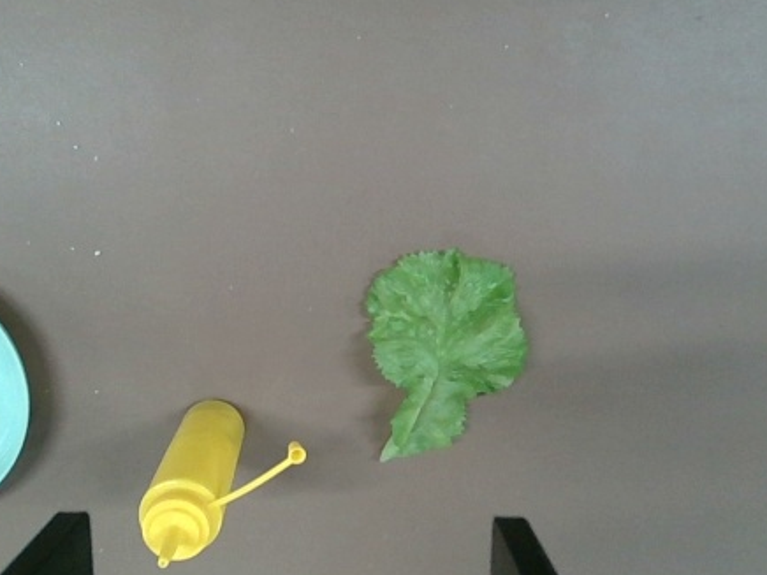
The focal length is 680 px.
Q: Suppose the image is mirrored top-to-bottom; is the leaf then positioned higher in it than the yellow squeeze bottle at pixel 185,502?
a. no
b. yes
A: a
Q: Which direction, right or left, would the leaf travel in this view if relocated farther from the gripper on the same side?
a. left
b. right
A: b
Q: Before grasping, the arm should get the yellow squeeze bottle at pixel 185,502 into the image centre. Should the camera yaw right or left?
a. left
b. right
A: a
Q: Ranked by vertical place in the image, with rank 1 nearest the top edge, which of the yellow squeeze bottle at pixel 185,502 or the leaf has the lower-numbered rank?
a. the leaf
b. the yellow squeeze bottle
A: a
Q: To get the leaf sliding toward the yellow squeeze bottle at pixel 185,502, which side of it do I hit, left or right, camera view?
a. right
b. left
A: a
